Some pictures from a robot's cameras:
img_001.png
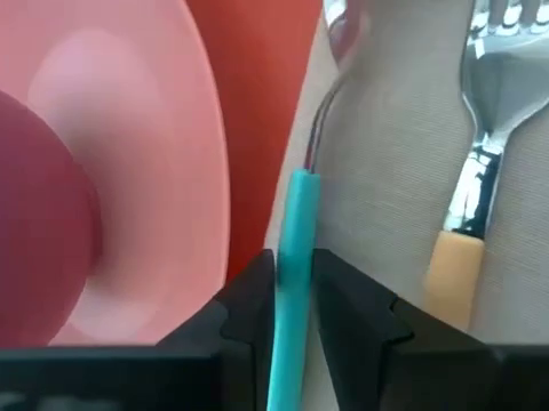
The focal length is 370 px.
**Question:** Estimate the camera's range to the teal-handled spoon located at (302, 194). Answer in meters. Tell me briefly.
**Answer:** I'd say 0.106 meters.

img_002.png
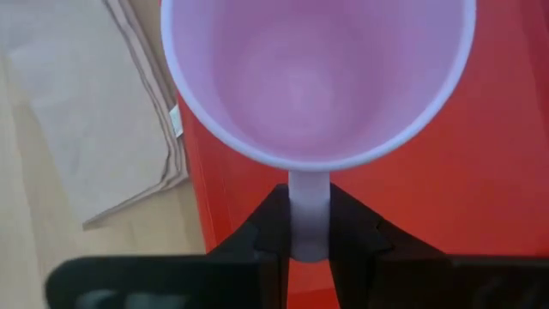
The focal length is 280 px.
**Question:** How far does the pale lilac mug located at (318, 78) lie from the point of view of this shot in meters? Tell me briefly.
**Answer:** 0.130 meters.

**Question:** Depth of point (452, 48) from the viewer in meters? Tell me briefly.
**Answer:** Roughly 0.077 meters.

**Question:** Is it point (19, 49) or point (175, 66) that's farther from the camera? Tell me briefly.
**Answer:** My answer is point (19, 49).

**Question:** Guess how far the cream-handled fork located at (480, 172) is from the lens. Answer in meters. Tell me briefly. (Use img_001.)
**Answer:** Around 0.089 meters.

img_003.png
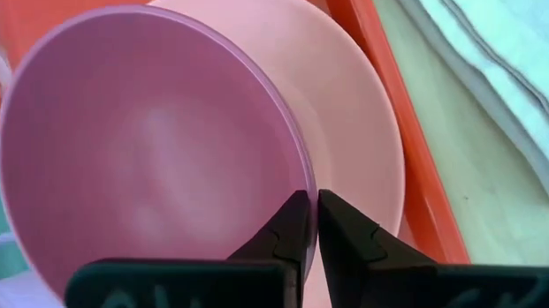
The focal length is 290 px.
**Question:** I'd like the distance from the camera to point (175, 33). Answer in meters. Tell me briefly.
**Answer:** I'd estimate 0.106 meters.

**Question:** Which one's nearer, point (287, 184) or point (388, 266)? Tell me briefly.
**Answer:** Point (388, 266), it seems.

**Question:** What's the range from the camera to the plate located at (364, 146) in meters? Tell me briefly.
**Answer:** 0.157 meters.

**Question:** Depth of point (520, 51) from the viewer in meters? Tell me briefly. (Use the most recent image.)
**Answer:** Close to 0.133 meters.

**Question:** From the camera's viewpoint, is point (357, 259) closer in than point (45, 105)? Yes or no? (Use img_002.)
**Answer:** yes

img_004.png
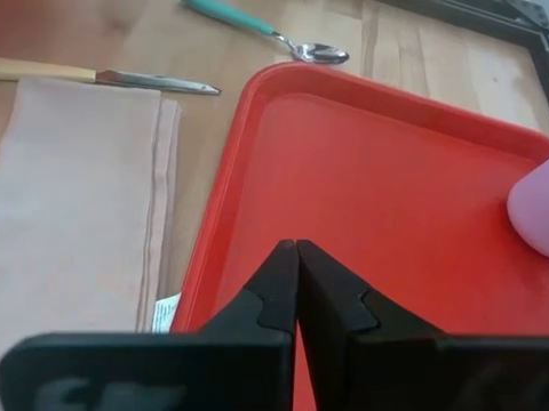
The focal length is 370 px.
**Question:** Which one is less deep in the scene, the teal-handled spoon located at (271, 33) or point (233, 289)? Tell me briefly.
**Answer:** Looks like point (233, 289).

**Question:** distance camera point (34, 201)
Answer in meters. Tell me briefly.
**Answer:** It's 0.240 meters away.

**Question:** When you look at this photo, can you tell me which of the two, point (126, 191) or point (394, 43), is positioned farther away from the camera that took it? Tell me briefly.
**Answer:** Point (394, 43), by depth.

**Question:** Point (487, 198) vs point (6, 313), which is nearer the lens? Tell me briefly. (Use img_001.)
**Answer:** Point (487, 198) is closer to the camera.

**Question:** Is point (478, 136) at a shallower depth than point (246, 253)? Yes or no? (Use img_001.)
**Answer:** yes

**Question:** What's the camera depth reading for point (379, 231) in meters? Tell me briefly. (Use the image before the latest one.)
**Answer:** Its depth is about 0.073 meters.

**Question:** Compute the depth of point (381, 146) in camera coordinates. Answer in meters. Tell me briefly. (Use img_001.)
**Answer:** It's roughly 0.101 meters from the lens.

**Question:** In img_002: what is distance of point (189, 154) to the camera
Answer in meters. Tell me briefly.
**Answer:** It's 0.238 meters away.

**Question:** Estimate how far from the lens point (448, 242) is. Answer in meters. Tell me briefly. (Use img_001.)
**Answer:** I'd estimate 0.093 meters.

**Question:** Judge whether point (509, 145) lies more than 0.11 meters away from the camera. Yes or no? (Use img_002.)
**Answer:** yes

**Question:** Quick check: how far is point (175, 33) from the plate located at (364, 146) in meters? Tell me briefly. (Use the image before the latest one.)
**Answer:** roughly 0.108 meters

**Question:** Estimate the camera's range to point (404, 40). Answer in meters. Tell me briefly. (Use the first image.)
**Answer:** Approximately 0.096 meters.

